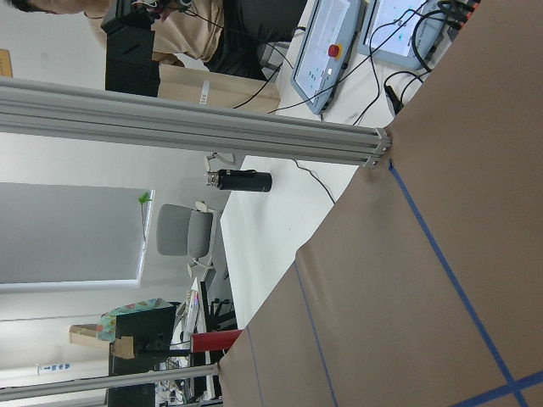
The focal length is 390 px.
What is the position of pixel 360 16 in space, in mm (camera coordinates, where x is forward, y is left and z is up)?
(887, -198, 421)

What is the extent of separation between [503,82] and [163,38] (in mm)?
1387

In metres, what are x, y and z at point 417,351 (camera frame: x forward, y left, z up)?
(0.576, -0.212, -0.219)

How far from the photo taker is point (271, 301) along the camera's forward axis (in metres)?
1.07

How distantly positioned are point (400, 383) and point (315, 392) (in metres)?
0.29

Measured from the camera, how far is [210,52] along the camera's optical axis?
157.5 centimetres

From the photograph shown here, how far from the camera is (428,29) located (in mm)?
672

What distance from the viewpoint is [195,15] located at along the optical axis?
4.755 feet

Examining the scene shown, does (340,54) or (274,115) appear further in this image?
(340,54)

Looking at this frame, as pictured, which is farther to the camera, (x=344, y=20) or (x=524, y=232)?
(x=344, y=20)

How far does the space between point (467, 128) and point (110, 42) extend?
0.94 metres

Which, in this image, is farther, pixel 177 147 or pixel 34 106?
pixel 177 147

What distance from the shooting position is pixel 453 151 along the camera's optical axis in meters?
0.53

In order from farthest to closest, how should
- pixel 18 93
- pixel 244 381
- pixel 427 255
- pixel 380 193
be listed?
1. pixel 244 381
2. pixel 380 193
3. pixel 427 255
4. pixel 18 93

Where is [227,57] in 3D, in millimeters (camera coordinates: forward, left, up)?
(1575, 179, 583)

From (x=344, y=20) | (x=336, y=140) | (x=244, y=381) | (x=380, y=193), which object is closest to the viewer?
(x=336, y=140)

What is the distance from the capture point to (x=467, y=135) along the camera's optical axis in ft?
1.67

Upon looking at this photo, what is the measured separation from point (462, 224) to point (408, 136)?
0.17m

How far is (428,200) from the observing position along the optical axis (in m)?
0.56

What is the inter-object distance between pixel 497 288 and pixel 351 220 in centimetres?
30.6

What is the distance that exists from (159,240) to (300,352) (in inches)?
94.58

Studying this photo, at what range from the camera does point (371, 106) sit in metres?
0.86

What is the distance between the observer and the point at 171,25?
4.887 feet
